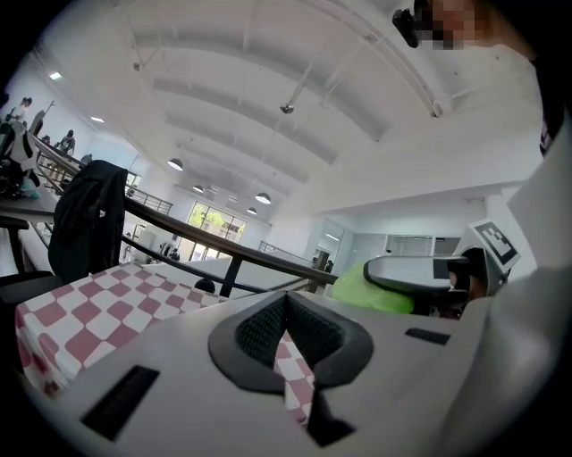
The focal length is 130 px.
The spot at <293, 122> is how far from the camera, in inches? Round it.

100 in

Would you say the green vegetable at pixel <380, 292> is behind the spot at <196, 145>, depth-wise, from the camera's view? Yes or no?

No

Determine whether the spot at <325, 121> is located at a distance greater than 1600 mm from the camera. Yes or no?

Yes

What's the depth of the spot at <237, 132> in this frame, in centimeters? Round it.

316 cm

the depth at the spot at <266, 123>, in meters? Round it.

2.65 m

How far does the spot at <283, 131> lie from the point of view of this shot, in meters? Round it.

2.78 m

